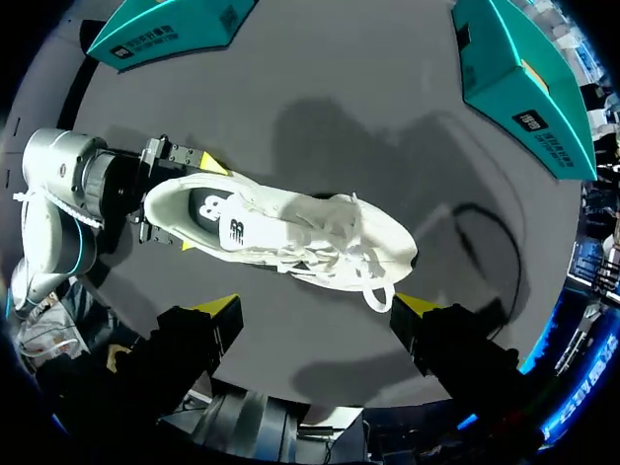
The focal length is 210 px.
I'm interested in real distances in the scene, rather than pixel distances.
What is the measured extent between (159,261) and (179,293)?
6.5 centimetres

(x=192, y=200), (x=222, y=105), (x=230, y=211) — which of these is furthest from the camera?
(x=222, y=105)

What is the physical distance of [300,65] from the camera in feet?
0.75

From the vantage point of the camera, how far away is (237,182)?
0.18m

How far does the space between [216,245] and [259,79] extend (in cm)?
23.5

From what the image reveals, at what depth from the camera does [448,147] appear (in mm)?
234

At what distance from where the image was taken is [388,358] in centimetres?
29.4

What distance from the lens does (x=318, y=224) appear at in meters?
0.18

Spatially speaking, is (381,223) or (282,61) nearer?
(381,223)

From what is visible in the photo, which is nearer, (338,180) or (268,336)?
(338,180)

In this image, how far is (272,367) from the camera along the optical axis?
0.31 m

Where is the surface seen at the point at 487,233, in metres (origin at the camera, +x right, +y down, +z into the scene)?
(0.286, 0.006, 0.249)

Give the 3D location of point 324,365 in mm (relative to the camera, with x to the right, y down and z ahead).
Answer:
(22, 226, 302)

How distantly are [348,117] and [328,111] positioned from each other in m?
0.03

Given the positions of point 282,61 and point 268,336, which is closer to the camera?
point 282,61

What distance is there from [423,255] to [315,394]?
1.066 feet

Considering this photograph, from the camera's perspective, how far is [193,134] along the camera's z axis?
25.4cm

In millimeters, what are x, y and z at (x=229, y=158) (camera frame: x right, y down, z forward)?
(-110, -99, 257)

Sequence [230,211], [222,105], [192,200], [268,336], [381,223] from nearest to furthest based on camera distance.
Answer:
[230,211] < [381,223] < [192,200] < [222,105] < [268,336]

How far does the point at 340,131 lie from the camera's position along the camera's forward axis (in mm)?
243

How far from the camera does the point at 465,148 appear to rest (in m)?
0.23

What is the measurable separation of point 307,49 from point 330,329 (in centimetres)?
42.0

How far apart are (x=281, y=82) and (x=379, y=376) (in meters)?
0.51
